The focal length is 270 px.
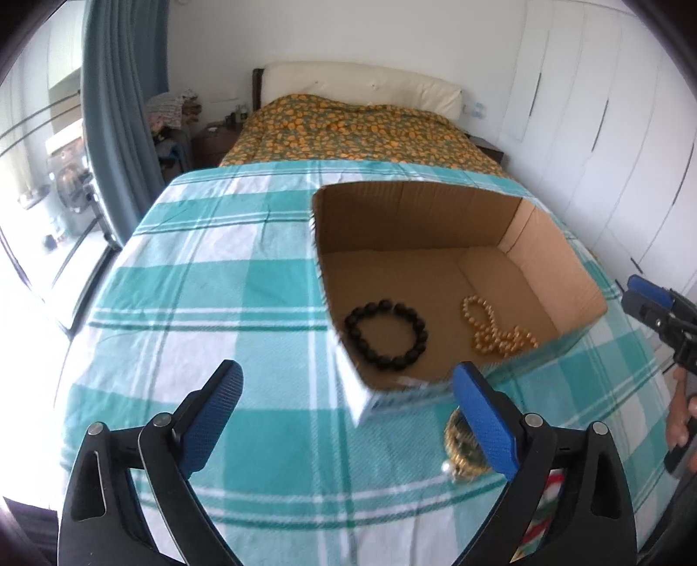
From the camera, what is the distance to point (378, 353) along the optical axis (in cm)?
22.7

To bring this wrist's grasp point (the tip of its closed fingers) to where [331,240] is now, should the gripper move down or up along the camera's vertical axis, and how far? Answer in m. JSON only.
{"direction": "up", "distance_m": 0.088}

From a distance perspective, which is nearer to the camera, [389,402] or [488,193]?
[389,402]

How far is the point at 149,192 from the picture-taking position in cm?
126.9

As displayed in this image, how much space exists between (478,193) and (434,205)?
63 mm

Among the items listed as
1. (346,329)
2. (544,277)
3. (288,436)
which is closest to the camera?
(288,436)

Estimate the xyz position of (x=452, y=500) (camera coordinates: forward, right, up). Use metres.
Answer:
(0.147, 0.082, -0.163)

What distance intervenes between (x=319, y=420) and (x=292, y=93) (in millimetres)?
2070

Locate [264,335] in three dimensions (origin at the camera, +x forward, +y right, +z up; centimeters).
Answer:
(23.9, -7.6, -4.3)

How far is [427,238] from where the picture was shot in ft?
1.059

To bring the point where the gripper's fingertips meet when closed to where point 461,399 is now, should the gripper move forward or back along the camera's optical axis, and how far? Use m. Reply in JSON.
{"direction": "back", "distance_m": 0.032}

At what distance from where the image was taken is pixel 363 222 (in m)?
0.286

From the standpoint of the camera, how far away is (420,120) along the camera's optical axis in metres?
1.730

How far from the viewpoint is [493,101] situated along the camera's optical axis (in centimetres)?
188.6

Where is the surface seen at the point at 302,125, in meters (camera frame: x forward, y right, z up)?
(1.523, -0.286, 1.072)

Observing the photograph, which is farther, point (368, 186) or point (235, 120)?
point (235, 120)

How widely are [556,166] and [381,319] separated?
7.852 ft

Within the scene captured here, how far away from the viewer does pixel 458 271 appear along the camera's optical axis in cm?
31.4

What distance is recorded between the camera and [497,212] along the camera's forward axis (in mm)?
311

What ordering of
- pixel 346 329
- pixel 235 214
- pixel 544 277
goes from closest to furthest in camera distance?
pixel 346 329
pixel 544 277
pixel 235 214

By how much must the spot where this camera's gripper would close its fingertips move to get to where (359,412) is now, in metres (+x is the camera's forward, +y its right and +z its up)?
(0.036, 0.009, -0.048)

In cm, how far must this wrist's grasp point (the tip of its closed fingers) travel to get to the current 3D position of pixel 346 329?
10.9

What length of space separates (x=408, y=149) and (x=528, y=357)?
1635 mm

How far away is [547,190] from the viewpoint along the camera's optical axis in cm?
171.9

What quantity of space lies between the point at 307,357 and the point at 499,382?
0.176 meters

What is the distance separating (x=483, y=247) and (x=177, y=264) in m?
0.419

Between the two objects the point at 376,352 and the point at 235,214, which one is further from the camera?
the point at 235,214
